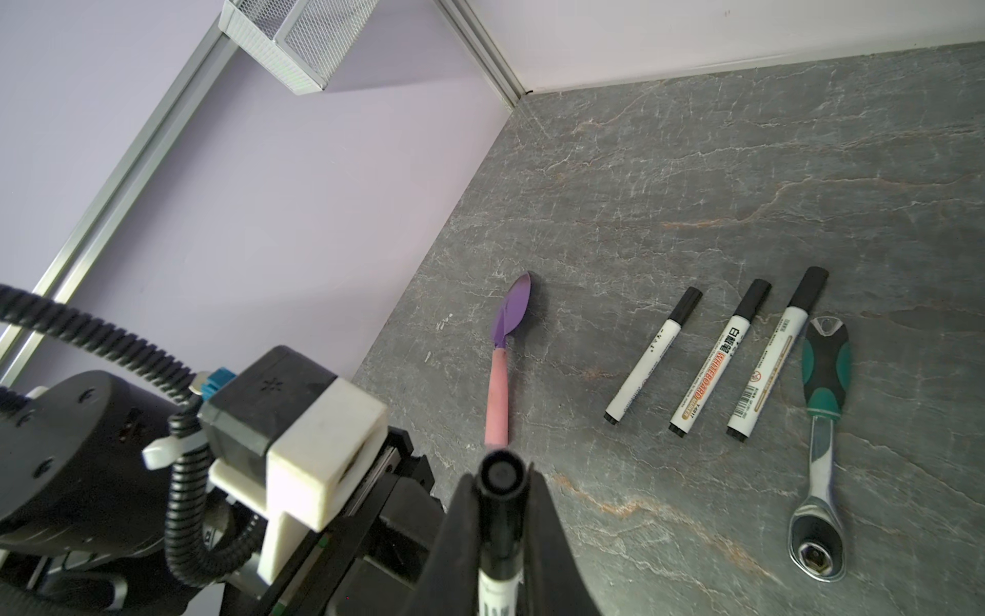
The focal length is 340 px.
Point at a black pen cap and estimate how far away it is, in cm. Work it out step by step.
Location: (754, 298)
Opposite edges: (742, 317), (765, 280)
Span in the image = √((765 − 742)² + (317 − 280)²) = 44 px
Physical span ≈ 3.4 cm
Distance from the camera = focal length × physical span / span in the image = 340 × 3.4 / 44 = 26.3 cm
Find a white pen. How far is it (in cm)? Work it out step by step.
Location: (668, 332)
Opposite edges: (608, 421), (697, 289)
Span in the image = √((697 − 608)² + (421 − 289)²) = 159 px
Physical span ≈ 13.7 cm
Distance from the camera = focal length × physical span / span in the image = 340 × 13.7 / 159 = 29.3 cm
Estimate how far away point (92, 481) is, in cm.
12.3
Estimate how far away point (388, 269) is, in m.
0.644
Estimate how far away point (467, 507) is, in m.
0.081
